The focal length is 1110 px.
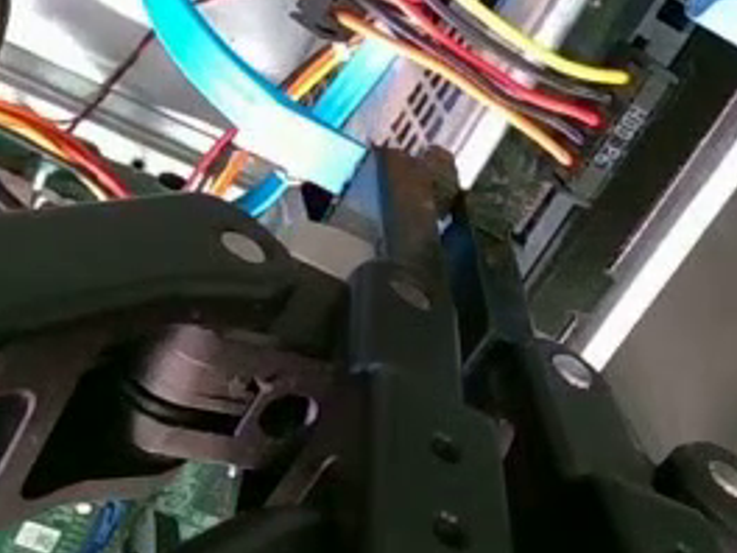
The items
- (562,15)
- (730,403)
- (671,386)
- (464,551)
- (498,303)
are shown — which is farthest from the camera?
(671,386)

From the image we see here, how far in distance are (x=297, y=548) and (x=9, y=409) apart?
27 mm

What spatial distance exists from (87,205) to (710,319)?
204mm

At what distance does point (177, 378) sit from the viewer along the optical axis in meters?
0.107

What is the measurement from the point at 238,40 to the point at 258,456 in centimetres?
22.8

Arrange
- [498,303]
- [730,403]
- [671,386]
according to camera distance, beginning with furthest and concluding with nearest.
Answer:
[671,386] > [730,403] > [498,303]

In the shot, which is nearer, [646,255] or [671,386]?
[646,255]

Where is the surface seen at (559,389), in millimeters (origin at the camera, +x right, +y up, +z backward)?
(21, -12, -121)

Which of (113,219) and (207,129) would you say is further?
(207,129)

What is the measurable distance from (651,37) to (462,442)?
10.4 cm

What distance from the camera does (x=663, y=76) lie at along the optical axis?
0.169 metres

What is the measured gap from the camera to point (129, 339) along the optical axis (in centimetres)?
9.8

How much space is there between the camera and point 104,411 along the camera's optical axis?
0.107 m

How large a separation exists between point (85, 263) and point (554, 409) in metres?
0.051

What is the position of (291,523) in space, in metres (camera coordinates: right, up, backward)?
(-0.006, -0.020, -0.087)

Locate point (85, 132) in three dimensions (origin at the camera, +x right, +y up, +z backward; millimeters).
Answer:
(-85, 43, -330)

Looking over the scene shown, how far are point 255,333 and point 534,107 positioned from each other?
0.264 ft

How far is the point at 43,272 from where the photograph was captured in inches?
3.61

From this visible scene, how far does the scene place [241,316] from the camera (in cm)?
10.7

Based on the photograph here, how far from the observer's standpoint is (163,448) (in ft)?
0.356

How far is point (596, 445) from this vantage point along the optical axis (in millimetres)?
114

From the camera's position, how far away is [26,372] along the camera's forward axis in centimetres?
8.8

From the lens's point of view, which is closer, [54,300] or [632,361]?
[54,300]
